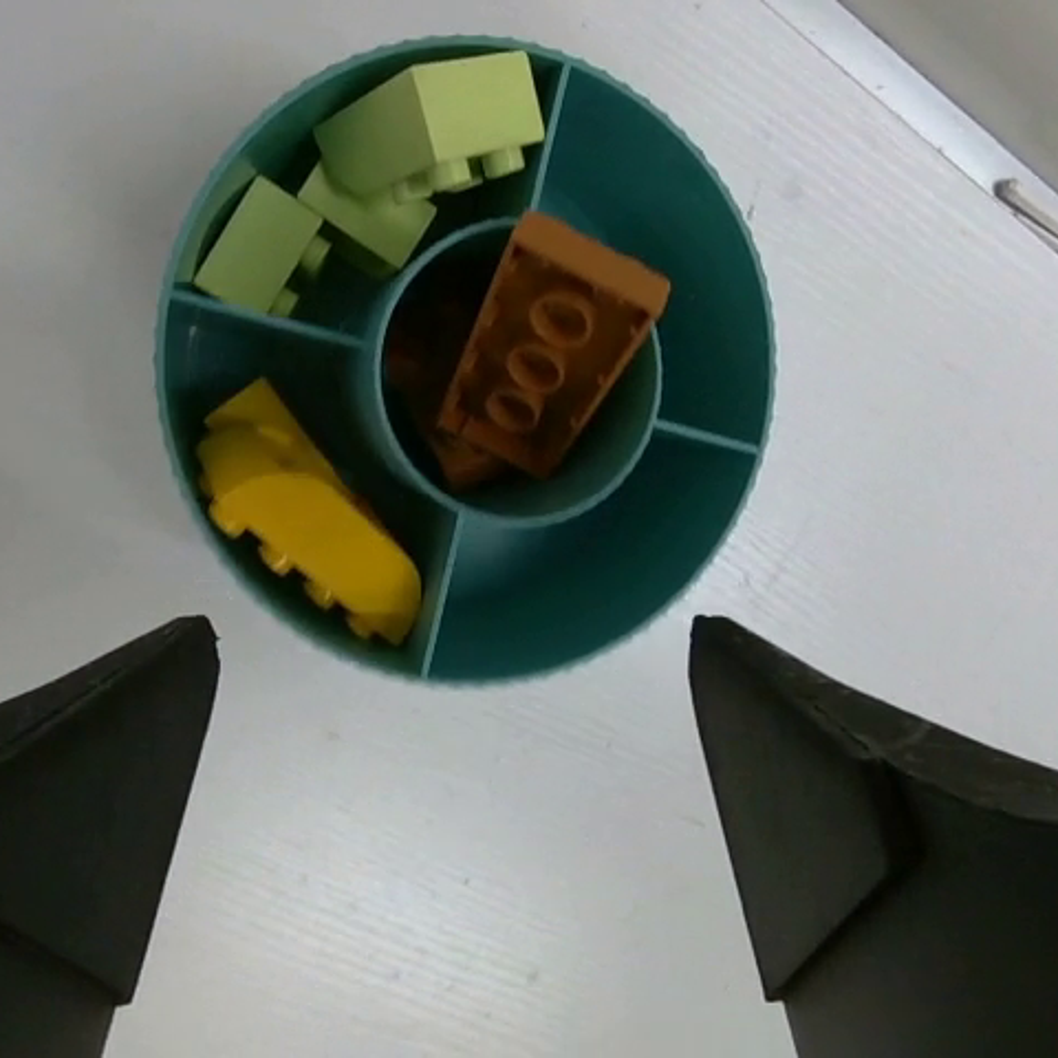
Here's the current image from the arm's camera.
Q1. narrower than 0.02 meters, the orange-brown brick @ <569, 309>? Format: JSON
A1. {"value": false}

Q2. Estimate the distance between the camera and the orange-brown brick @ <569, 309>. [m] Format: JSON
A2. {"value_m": 0.175}

